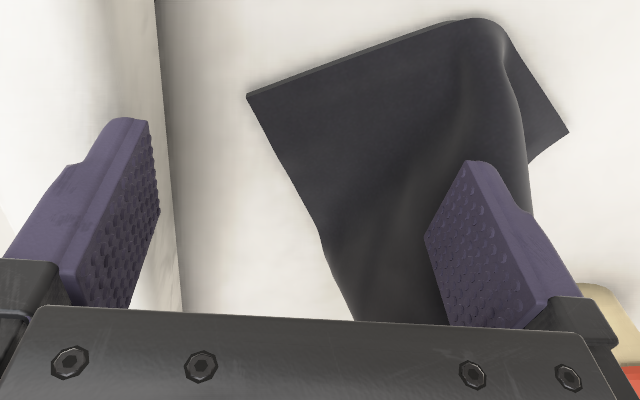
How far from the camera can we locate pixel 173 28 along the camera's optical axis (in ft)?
0.567

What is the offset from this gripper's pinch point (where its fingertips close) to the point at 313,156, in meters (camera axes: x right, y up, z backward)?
(0.001, 0.020, -0.088)

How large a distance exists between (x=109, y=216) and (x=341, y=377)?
0.061 meters

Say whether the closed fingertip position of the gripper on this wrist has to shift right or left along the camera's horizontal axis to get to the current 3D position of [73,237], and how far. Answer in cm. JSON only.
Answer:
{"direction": "left", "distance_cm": 4.4}

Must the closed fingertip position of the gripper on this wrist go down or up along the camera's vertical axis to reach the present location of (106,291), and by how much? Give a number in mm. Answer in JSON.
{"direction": "down", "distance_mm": 25}

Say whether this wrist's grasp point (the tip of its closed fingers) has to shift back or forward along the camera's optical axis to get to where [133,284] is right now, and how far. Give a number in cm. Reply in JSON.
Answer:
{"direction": "back", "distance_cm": 2.1}

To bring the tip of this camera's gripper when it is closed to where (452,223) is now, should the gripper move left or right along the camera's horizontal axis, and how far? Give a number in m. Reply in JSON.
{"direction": "right", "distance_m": 0.047}

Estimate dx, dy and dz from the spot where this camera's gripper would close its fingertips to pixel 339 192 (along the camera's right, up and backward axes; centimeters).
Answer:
(1.6, 0.0, -10.7)

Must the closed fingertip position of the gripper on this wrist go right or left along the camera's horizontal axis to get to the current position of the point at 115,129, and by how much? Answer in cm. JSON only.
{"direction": "left", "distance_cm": 4.9}

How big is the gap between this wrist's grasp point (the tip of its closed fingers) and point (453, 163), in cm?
7.9

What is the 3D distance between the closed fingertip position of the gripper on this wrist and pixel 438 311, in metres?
0.080

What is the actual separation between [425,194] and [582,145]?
11.3cm

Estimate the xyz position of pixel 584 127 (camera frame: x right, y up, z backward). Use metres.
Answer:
(0.146, 0.040, -0.220)

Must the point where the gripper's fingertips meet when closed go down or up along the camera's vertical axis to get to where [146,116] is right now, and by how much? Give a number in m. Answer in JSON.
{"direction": "up", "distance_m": 0.028}

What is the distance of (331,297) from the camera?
32.5 centimetres

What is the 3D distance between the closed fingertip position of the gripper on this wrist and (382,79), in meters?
0.086

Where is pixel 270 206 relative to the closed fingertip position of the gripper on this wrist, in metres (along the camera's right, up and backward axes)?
(-0.027, -0.008, -0.119)

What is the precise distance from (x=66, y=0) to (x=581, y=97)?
0.226 metres

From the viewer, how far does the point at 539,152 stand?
22.3cm

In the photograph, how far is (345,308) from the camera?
0.338 metres
